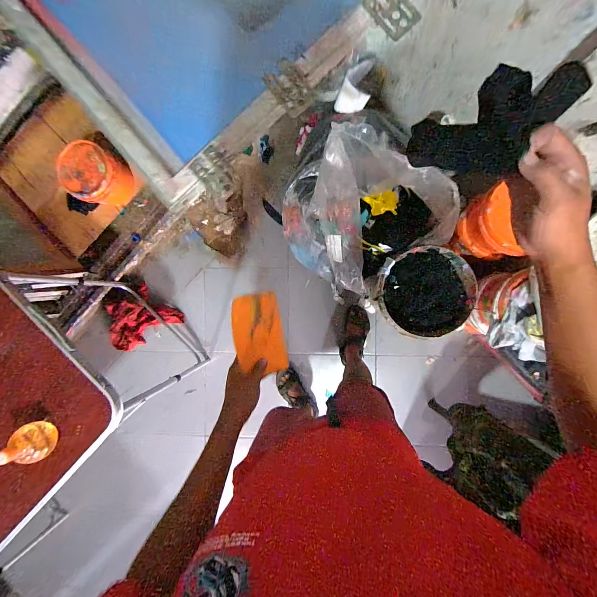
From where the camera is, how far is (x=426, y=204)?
0.921 meters

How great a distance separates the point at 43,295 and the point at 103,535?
1.171m

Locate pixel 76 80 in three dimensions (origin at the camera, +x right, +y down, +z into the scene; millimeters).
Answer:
(-361, -355, 489)

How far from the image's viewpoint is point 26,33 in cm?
48.5

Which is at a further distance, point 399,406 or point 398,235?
point 399,406

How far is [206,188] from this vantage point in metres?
1.359

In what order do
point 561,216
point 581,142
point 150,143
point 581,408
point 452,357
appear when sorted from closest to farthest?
point 561,216
point 581,408
point 150,143
point 581,142
point 452,357

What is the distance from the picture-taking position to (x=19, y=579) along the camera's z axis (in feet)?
3.965

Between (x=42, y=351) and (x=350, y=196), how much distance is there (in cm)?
113.7

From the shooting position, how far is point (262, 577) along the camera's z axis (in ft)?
1.617

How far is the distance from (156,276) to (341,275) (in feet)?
2.878

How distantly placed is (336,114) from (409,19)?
0.813m

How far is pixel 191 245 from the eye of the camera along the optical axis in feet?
4.658

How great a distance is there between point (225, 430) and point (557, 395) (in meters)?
0.448

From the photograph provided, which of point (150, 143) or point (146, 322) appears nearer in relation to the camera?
point (150, 143)

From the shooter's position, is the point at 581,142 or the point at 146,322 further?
the point at 146,322

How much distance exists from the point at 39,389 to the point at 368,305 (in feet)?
4.146

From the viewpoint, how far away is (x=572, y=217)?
277 millimetres

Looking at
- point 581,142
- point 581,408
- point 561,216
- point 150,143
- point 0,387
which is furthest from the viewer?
point 0,387

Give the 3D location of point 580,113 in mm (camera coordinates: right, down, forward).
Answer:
(648, -425, 691)

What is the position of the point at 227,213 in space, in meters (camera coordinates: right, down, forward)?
(-0.330, -0.397, 1.401)

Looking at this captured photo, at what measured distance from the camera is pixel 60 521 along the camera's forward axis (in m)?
1.366

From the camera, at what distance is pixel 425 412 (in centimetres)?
138.9
